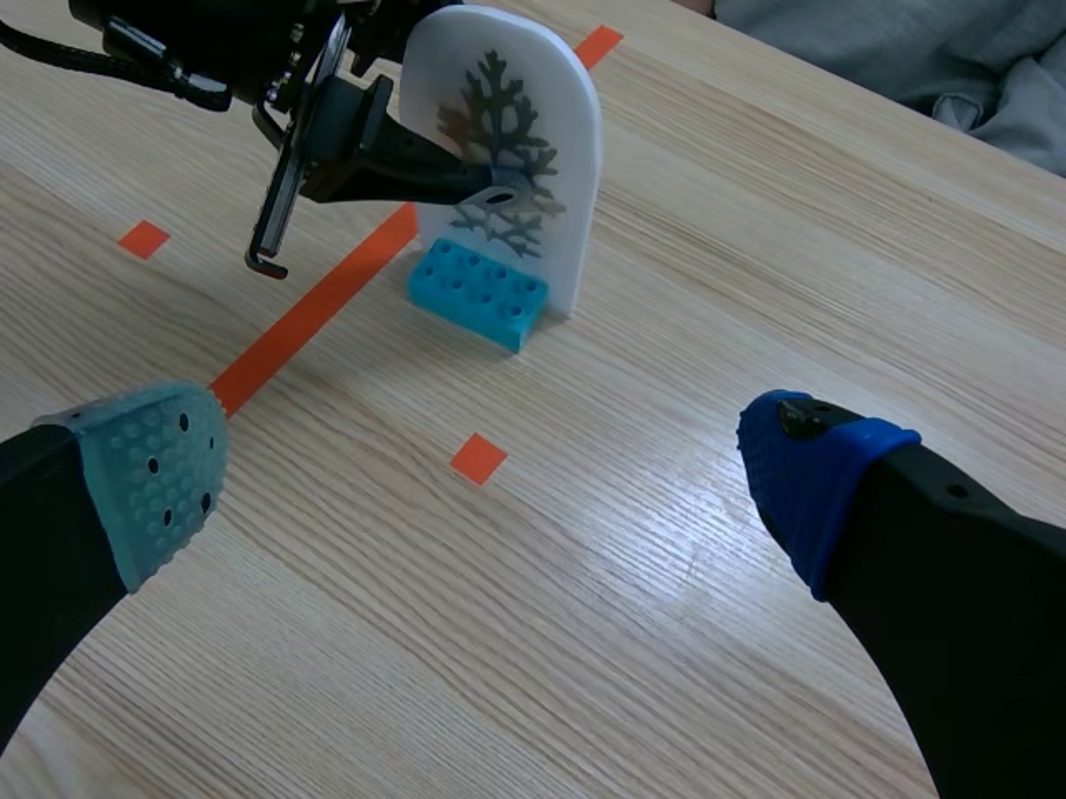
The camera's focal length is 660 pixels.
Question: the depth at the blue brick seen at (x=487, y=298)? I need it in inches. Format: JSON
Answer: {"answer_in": 12.8}

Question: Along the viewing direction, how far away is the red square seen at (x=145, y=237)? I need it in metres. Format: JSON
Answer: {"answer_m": 0.345}

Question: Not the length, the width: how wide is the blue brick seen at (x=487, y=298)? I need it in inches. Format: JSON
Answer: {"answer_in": 1.4}

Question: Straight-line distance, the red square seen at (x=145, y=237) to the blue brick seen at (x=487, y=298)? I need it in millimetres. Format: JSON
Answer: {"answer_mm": 189}

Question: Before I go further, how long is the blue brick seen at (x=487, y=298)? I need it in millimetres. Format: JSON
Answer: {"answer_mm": 67}

